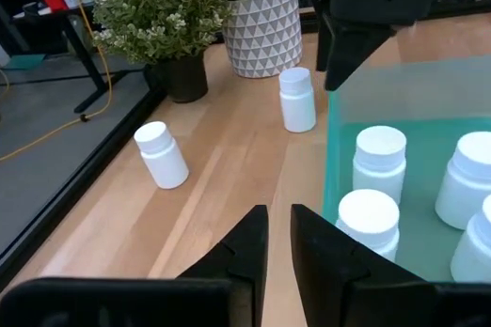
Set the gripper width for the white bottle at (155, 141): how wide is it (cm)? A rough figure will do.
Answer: 4 cm.
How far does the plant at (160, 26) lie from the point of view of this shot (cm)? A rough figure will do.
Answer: 38 cm.
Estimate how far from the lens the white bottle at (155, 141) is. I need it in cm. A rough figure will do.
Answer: 32 cm.
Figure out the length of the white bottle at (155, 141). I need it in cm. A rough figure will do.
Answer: 8 cm.
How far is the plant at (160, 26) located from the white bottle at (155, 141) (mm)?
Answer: 163 mm.
